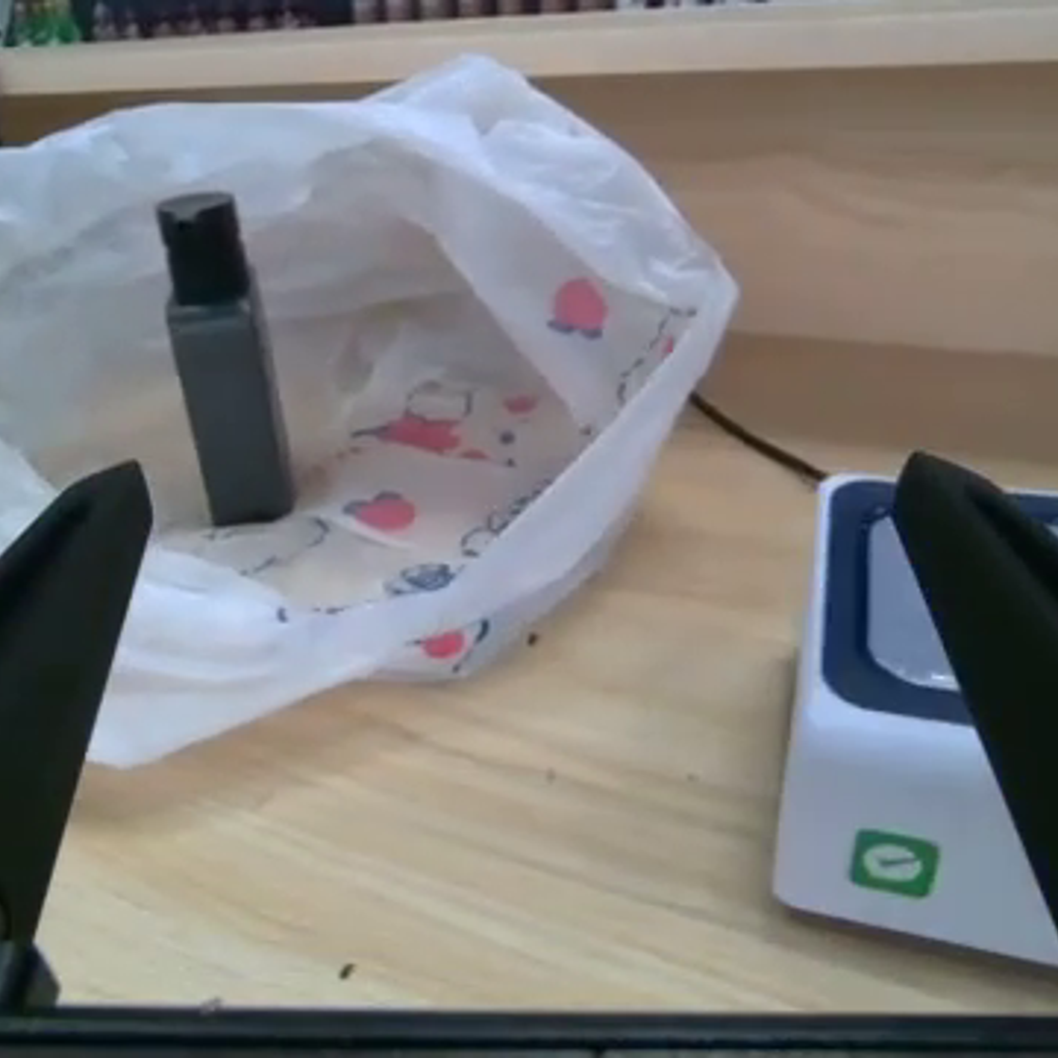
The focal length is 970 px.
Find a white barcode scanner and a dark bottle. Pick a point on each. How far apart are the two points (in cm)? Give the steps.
White barcode scanner: at (886, 780), depth ≈ 21.6 cm
Dark bottle: at (224, 371), depth ≈ 38.5 cm
Offset across the image ≈ 22.3 cm
Depth offset = 38.5 − 21.6 = 16.9 cm
Straight-line distance = √(offset across the image² + depth offset²) = √(22.3² + 16.9²) = 28.0 cm
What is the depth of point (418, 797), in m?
0.286
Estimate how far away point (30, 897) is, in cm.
8.8
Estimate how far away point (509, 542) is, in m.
0.324
